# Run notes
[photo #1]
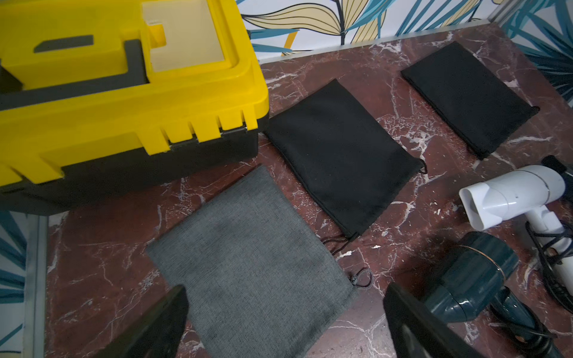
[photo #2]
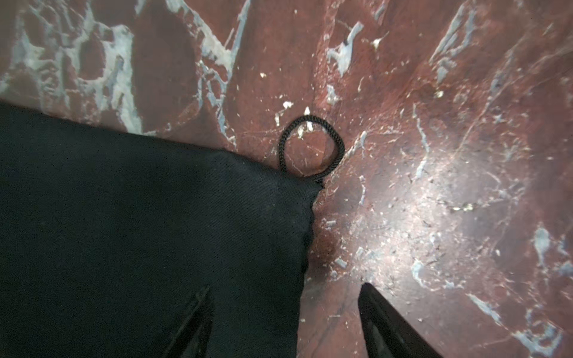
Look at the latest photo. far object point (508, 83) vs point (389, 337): Point (508, 83).
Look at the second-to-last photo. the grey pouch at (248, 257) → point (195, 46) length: 0.265 m.
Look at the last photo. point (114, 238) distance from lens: 0.133 m.
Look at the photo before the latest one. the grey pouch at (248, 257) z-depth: 0.311 m.
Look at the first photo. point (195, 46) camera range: 0.206 m.
